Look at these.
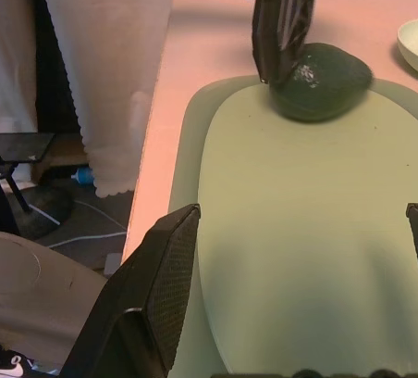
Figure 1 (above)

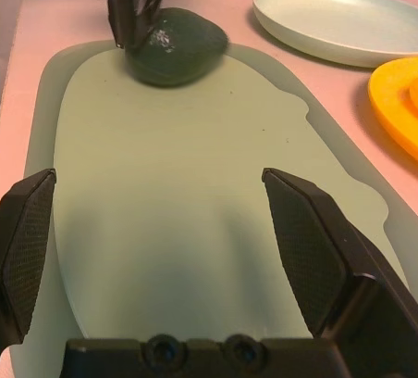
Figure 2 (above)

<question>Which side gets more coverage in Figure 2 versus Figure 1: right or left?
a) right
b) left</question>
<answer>a</answer>
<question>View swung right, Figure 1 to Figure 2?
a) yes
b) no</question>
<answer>a</answer>
